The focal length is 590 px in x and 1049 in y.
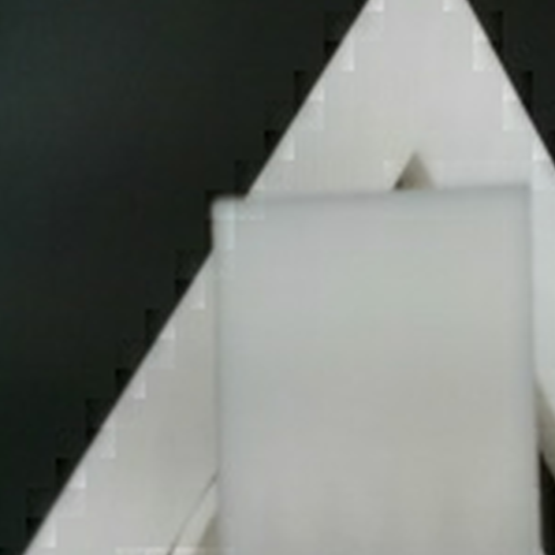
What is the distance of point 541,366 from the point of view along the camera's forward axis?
12.5 centimetres

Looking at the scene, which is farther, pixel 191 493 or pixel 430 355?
pixel 191 493

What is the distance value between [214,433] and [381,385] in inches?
1.66

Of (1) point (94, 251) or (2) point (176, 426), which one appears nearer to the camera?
(2) point (176, 426)

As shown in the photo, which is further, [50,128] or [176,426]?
[50,128]

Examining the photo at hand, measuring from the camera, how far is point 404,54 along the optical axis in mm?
128

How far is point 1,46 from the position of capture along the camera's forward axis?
0.167m

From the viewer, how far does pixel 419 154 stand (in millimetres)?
127

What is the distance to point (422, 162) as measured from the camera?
0.127m

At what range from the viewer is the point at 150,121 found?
161mm

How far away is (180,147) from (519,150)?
86mm

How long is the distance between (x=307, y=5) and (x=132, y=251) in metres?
0.060

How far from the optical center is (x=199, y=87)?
16.0 centimetres

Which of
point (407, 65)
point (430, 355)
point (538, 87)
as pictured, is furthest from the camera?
point (538, 87)

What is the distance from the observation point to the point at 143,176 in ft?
0.529

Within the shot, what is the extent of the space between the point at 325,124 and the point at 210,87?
44 millimetres

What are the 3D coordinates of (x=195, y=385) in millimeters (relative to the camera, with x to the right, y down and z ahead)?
(-18, 13, 129)

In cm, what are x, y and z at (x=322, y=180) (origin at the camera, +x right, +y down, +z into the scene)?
(1.0, -1.2, 12.8)

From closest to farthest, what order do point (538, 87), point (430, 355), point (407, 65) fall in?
1. point (430, 355)
2. point (407, 65)
3. point (538, 87)

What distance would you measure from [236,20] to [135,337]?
0.055 m

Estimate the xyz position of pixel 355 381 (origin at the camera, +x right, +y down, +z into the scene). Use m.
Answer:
(0.014, 0.010, 0.103)

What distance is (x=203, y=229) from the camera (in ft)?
0.523
